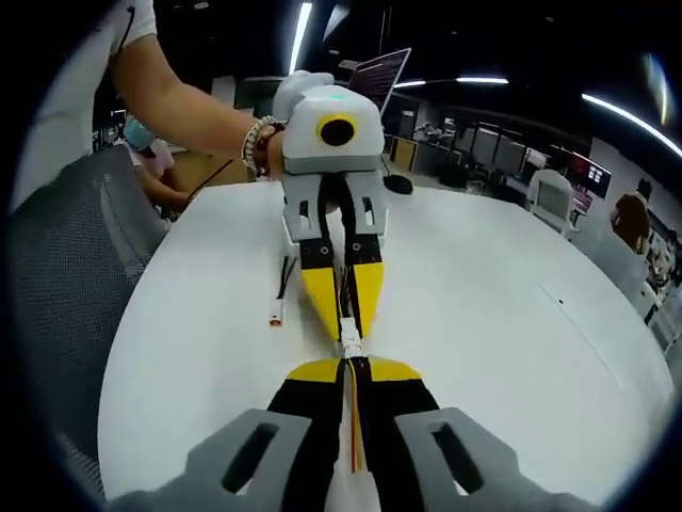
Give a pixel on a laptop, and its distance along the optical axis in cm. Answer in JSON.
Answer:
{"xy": [377, 73], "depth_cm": 47.6}

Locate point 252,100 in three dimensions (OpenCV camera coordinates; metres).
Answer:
(-2.552, -4.172, 4.421)

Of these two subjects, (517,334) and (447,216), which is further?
(447,216)

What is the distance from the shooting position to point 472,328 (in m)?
0.199

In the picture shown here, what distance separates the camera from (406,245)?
0.319 m

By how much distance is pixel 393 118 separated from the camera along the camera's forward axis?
4787mm

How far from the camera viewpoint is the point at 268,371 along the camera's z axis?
5.61 inches

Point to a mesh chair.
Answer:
(64, 277)

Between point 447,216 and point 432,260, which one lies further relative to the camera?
point 447,216

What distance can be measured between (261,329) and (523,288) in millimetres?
356

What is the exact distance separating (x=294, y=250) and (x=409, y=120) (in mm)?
5912

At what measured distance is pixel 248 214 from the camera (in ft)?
1.119

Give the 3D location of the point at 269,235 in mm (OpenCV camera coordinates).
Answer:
(-110, -33, 296)

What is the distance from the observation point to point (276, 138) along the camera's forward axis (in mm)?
196

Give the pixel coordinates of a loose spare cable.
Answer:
(280, 290)

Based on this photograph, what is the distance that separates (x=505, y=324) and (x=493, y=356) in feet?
0.185

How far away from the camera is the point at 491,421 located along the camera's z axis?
0.114 m

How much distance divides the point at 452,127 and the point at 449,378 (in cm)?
593.1

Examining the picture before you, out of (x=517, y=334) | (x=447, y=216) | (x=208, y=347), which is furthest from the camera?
(x=447, y=216)

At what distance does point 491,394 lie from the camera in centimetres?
13.6
